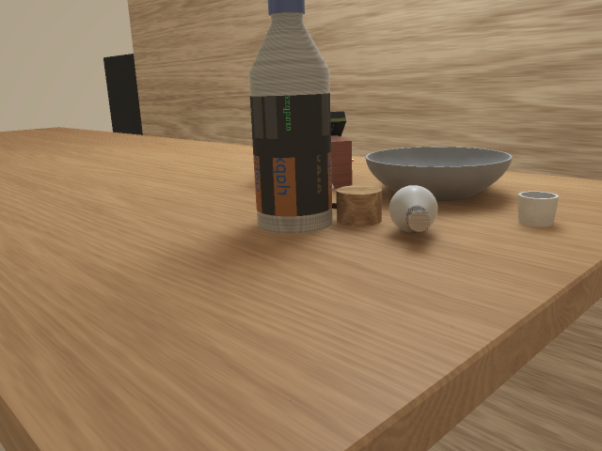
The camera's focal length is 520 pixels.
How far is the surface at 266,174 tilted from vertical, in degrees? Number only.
0
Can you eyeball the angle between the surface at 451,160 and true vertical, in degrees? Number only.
34
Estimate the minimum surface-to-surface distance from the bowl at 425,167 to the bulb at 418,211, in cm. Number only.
6.3
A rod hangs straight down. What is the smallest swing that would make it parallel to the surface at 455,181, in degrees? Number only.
35
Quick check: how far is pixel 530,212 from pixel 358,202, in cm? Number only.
14.2
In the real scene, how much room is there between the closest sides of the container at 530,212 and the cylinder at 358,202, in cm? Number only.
11.5
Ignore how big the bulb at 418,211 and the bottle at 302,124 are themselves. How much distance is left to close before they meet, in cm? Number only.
5.3
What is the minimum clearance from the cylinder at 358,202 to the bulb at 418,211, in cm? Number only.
1.8
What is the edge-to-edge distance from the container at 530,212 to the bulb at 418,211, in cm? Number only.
7.4
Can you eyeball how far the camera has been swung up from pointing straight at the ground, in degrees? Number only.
75
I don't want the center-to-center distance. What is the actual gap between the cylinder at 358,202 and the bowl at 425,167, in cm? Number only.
4.6
